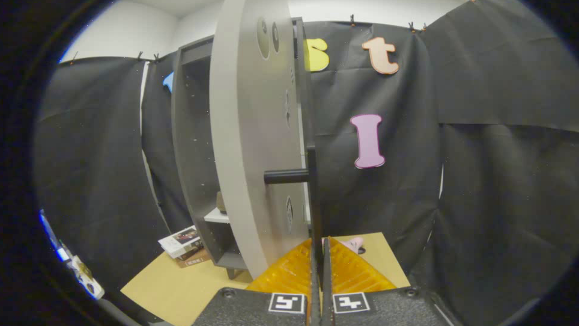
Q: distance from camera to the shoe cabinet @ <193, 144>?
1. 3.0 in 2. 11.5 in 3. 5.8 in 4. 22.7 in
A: 4
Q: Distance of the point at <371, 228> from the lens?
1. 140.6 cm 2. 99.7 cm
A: 2
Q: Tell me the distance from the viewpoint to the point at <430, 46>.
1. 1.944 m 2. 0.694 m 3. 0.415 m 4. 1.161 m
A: 2
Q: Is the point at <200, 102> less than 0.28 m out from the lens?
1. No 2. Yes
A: 1
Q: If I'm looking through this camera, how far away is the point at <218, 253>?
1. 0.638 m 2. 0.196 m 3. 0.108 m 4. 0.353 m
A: 1
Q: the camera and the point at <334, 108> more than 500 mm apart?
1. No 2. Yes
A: 2
